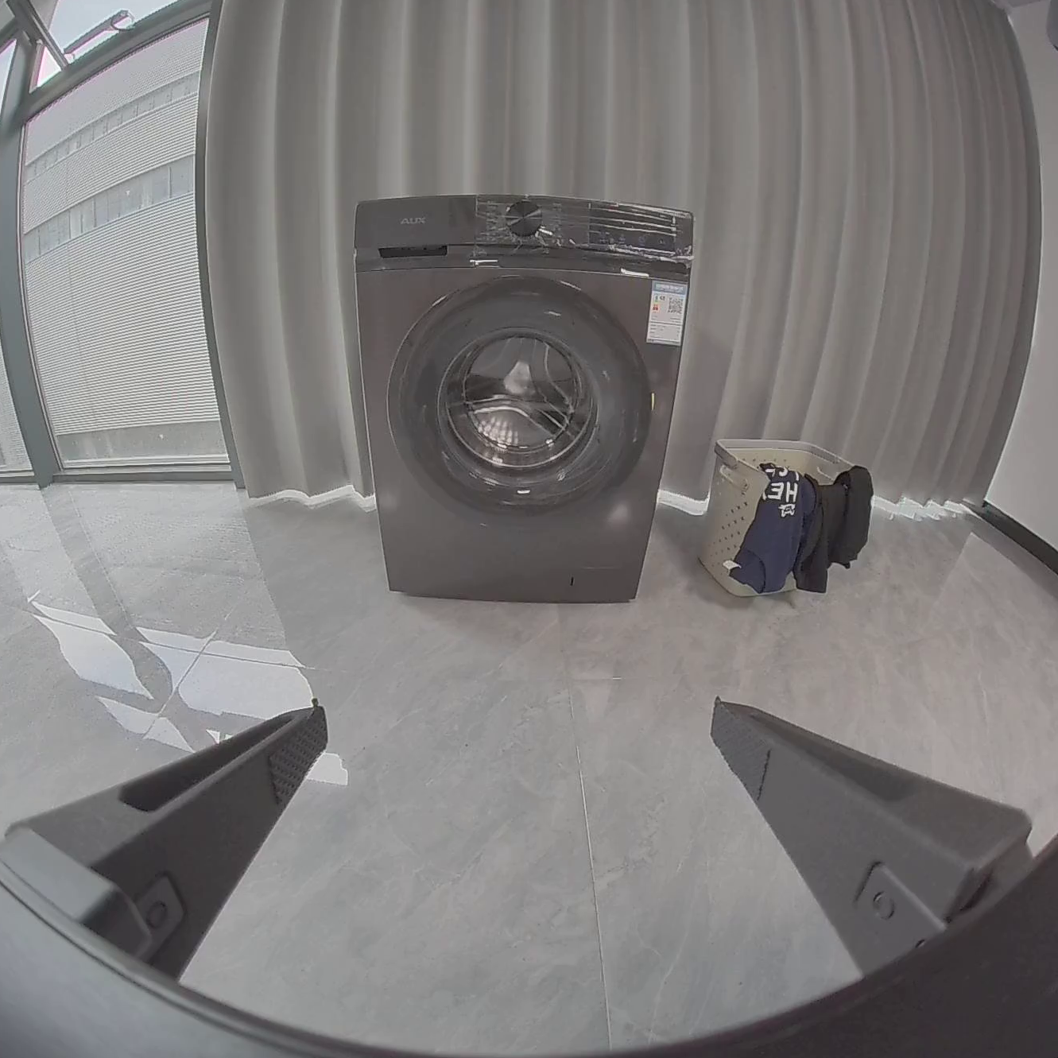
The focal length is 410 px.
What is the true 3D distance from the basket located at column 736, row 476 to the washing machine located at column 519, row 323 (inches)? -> Approximately 24.8 inches.
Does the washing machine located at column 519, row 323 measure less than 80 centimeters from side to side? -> Yes.
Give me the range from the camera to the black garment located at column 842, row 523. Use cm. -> Approximately 85.9 centimeters.
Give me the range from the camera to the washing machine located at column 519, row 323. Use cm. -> Approximately 69.0 centimeters.
